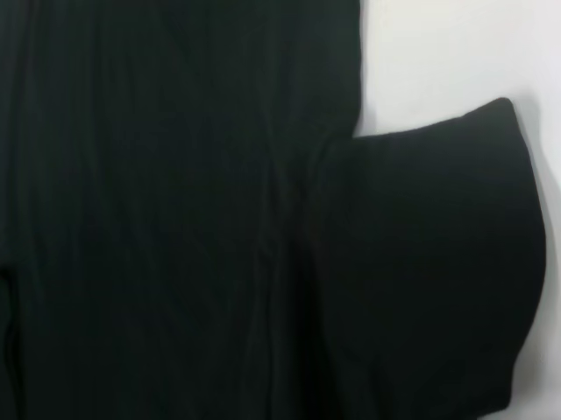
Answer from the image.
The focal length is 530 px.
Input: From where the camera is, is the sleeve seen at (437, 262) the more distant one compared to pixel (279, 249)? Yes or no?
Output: no
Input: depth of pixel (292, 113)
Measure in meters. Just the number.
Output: 0.291
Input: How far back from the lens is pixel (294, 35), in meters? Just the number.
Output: 0.306
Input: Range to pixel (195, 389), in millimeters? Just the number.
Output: 285
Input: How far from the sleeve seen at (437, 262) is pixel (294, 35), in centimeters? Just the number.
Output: 16.0
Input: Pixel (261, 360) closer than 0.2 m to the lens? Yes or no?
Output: no
